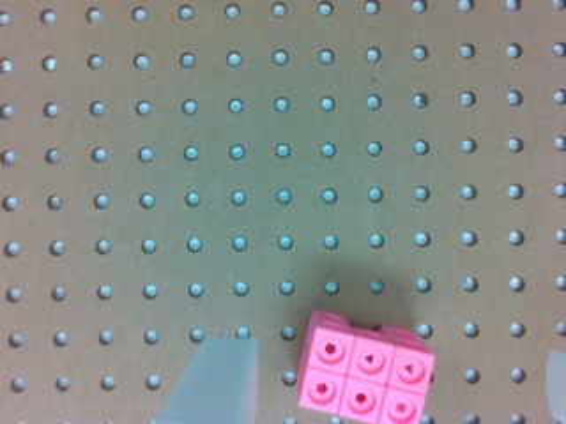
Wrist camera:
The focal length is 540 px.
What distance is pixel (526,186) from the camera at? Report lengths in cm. 28.9 cm
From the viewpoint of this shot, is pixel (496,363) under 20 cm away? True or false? false
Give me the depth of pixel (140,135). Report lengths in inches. 11.4 in
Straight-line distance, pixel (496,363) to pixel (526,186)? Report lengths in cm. 9.5 cm
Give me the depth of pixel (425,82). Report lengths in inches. 11.3 in
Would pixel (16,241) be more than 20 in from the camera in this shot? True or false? false
